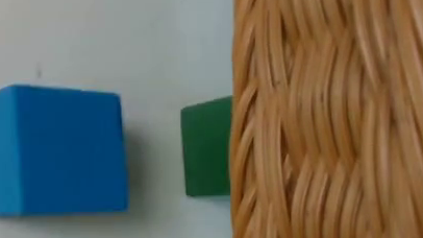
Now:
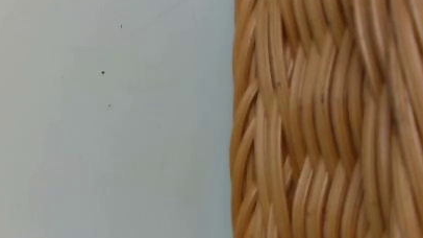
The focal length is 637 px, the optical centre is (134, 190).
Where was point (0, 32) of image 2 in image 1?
out of view
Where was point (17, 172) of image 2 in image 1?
out of view
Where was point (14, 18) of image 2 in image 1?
out of view
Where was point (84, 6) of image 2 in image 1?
out of view
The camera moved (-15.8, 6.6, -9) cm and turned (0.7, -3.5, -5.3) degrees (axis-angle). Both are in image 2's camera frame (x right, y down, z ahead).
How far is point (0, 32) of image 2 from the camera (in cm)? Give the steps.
Same point in image 1: out of view, so can't triangulate
Depth by eye ≈ 29.0 cm
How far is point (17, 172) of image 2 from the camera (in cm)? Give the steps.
Same point in image 1: out of view, so can't triangulate
Depth by eye ≈ 29.1 cm
